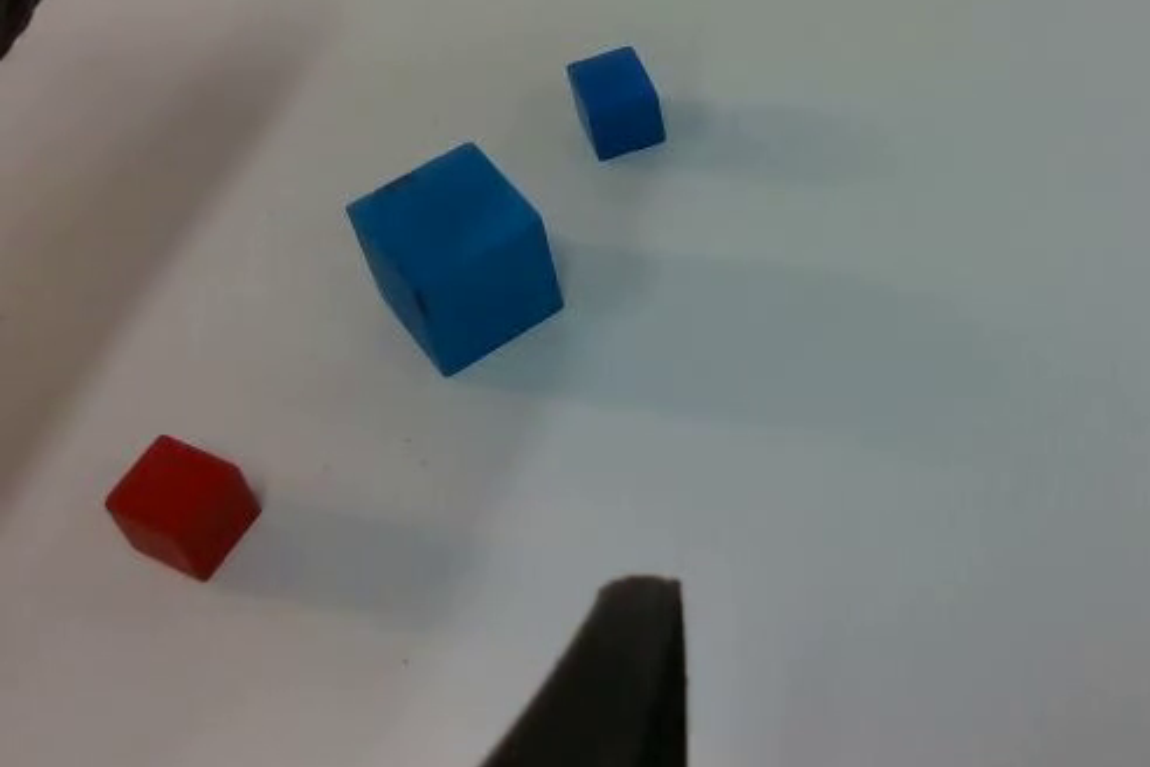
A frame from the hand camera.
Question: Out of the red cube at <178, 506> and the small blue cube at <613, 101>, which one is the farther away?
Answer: the small blue cube

